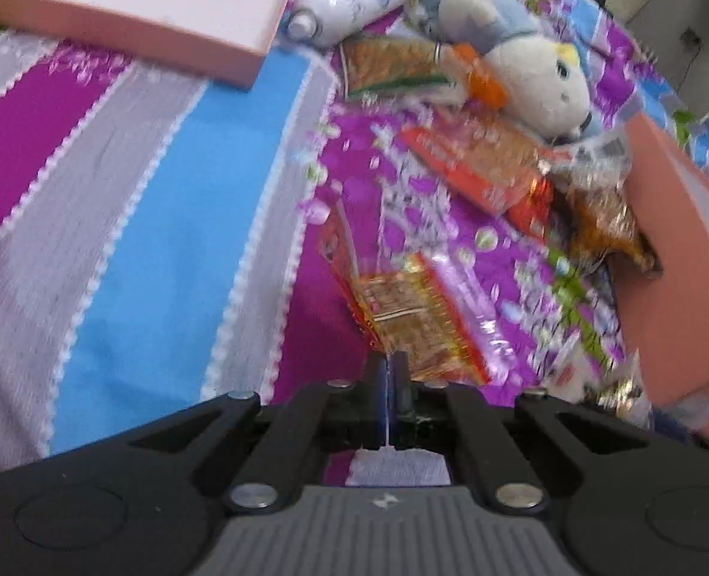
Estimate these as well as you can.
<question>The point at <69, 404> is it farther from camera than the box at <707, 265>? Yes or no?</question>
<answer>No</answer>
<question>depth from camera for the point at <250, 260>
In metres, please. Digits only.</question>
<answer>0.224</answer>
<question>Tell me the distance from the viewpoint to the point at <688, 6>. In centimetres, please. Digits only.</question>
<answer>142.6</answer>
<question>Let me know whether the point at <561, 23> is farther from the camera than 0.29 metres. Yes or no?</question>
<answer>Yes</answer>
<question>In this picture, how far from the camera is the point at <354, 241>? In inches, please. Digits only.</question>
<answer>10.5</answer>
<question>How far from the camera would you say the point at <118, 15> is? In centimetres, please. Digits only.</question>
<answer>23.2</answer>
